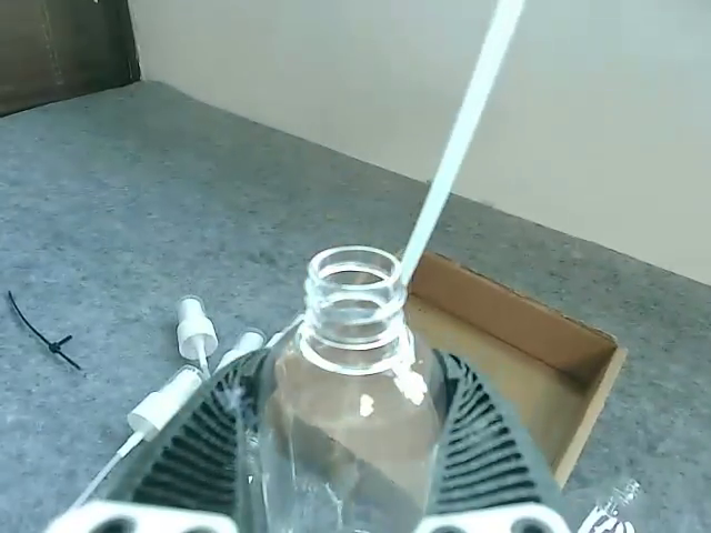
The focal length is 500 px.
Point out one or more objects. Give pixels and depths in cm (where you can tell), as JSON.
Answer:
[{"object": "black tie", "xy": [53, 347]}, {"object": "box", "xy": [556, 345], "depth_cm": 31.8}, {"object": "clear open bottle", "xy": [353, 322]}]

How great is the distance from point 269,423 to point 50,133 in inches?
23.04

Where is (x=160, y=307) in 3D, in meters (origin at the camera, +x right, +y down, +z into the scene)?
(-0.144, 0.028, 0.349)

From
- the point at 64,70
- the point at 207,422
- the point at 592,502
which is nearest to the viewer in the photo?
the point at 207,422

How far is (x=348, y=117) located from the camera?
54.0 cm

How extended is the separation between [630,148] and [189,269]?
0.36m

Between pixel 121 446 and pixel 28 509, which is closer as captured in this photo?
pixel 28 509

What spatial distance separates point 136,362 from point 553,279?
12.31 inches

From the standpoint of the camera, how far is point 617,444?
286mm

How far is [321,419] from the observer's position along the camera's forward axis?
98mm

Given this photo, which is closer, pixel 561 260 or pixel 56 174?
pixel 561 260

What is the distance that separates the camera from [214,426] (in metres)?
0.09

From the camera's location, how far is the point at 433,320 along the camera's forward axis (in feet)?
1.17

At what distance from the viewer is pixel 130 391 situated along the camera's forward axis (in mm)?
292

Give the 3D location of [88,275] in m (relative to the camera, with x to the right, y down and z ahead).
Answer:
(-0.206, 0.007, 0.371)

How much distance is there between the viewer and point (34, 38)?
1.950 ft

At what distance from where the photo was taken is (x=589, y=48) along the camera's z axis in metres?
0.38

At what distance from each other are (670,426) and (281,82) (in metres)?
0.49
